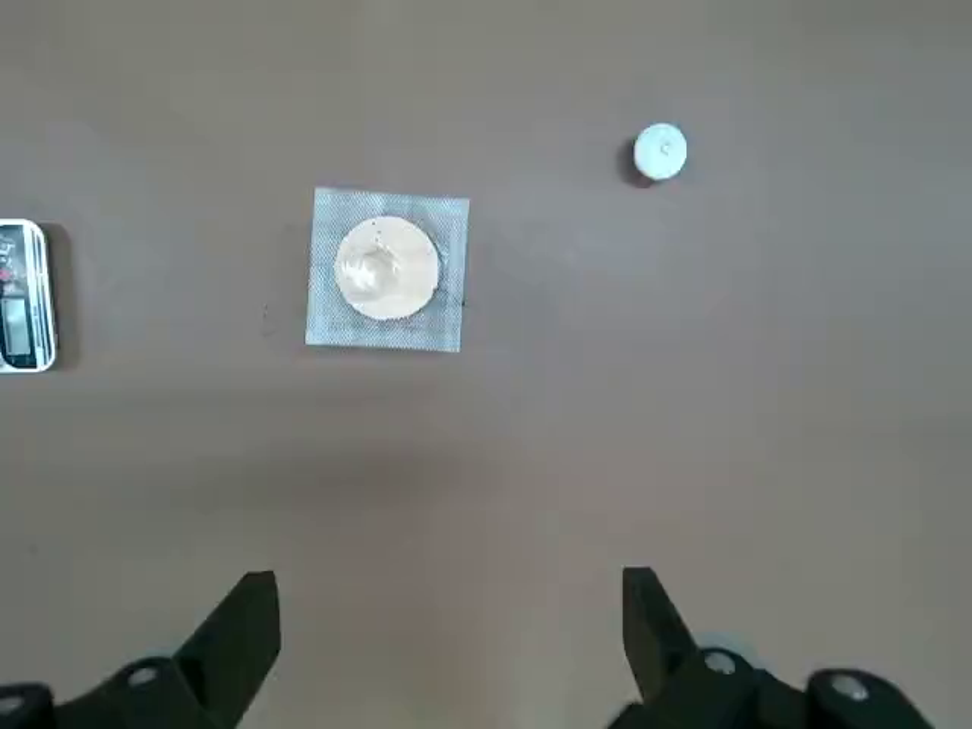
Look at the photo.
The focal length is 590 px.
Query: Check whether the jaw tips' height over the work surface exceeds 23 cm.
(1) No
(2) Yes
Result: (2) Yes
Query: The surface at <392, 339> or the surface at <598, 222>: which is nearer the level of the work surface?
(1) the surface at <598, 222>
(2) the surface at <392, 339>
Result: (1) the surface at <598, 222>
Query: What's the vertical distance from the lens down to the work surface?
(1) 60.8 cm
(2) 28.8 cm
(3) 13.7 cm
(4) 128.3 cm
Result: (1) 60.8 cm
